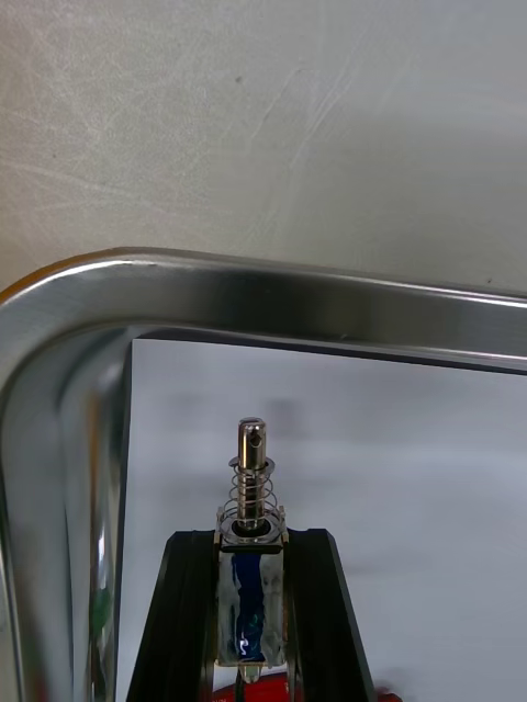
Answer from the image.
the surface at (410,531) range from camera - 5.0 in
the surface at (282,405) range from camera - 4.3 in
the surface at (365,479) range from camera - 4.7 in
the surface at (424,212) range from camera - 3.8 in
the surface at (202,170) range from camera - 3.6 in
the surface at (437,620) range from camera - 5.5 in
